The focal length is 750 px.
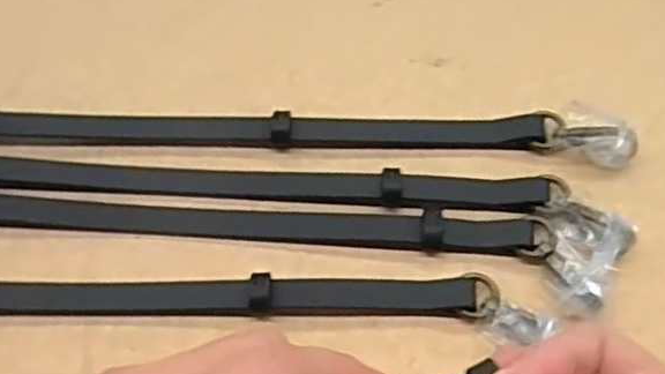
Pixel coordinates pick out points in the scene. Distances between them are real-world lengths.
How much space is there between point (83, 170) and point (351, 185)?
143 mm

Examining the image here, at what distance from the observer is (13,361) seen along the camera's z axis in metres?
0.355

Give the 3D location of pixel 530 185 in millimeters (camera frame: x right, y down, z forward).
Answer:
(102, -1, 384)

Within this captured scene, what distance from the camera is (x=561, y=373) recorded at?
0.851ft

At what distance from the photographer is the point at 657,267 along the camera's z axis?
36.7cm

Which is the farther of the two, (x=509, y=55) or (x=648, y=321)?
(x=509, y=55)

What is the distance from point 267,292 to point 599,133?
0.191m

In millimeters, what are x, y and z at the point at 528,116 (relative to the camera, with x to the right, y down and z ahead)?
(107, -39, 409)

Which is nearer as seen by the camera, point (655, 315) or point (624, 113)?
point (655, 315)

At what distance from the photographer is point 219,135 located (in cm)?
41.4

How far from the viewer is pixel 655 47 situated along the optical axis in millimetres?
432

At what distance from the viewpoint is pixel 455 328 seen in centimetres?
35.1

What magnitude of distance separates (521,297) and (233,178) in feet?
0.523

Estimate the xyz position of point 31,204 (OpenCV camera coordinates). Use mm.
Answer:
(-155, 9, 392)

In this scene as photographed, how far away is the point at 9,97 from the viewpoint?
426 mm

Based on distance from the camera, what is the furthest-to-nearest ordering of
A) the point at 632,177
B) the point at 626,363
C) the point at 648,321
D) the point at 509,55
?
the point at 509,55, the point at 632,177, the point at 648,321, the point at 626,363

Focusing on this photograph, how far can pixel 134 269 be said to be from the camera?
1.232ft

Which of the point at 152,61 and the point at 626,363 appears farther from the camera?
the point at 152,61

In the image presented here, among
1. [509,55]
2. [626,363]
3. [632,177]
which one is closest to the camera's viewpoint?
[626,363]

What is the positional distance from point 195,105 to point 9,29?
0.125 meters

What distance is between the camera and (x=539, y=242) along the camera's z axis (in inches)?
14.43

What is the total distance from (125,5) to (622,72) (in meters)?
0.298

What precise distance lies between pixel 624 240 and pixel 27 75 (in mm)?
335
